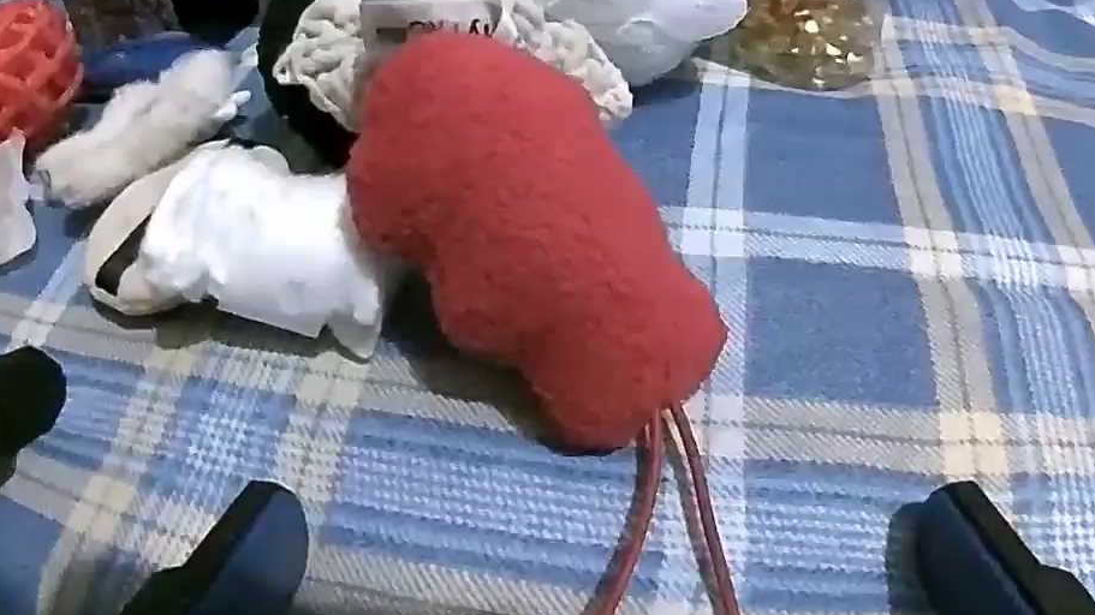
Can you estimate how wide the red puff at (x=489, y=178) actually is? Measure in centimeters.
3.7

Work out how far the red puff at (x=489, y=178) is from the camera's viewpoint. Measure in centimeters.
10.7

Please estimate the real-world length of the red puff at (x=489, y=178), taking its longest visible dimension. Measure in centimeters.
7.2

